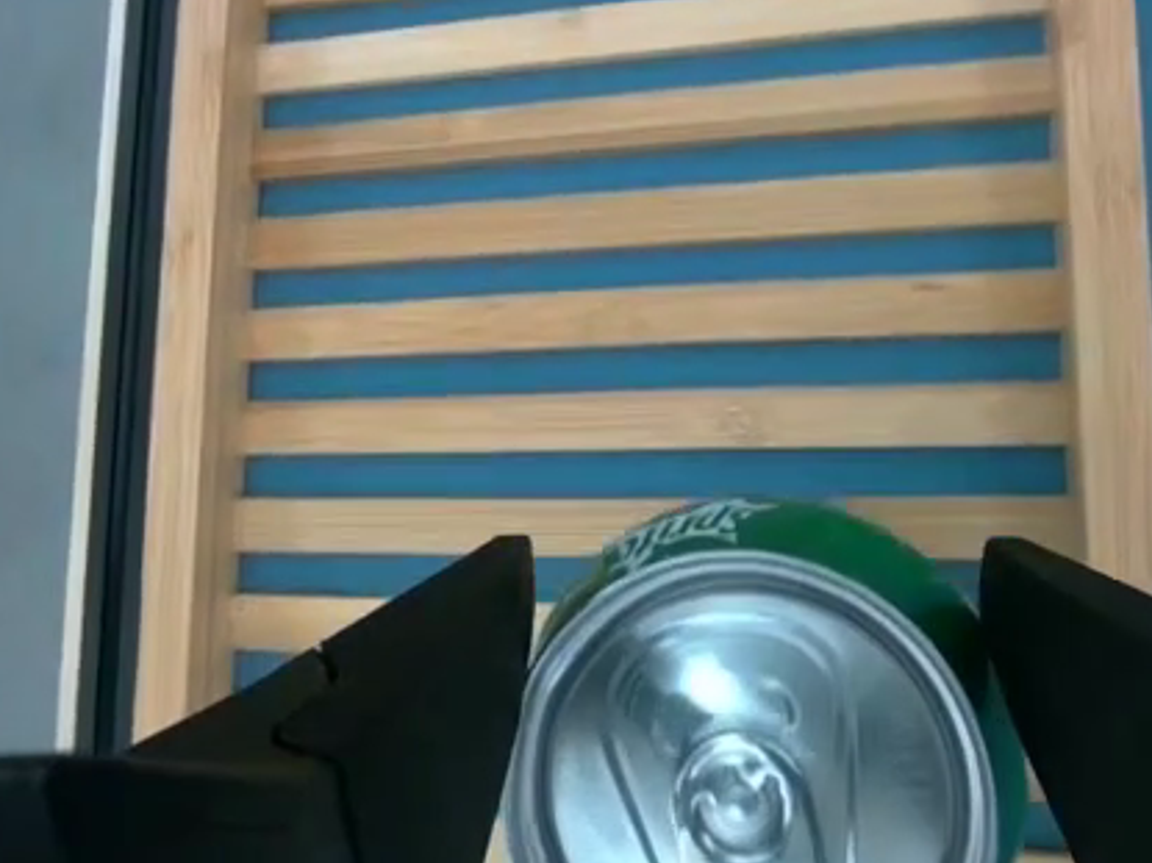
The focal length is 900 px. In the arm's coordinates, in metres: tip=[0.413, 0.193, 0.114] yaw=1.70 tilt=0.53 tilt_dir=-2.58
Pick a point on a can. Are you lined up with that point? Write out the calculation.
Can: at (770, 770)
Going straight down, the gripper lands at: (764, 576)
Gap right in the image ≈ 0.000 m
Gap up in the image ≈ -0.024 m
Image right, in the arm's axes = (cos(yaw), sin(yaw)) = (cos(1.70), sin(1.70)) = (-0.129, 0.992)
Image up, in the arm's axes = (-sin(yaw), cos(yaw)) = (-0.992, -0.129)
Move = gap right × image right + gap up × image up = 0.000 × (-0.129, 0.992) + (-0.024) × (-0.992, -0.129) = (0.024, 0.003) m
New position = tip + move = (0.413, 0.193) + (0.024, 0.003) = (0.437, 0.196) m
Length of the move = √(0.024² + 0.003²) = 0.024 m
Lined up (within 0.02 m)? 0.024 ≥ 0.02, so no
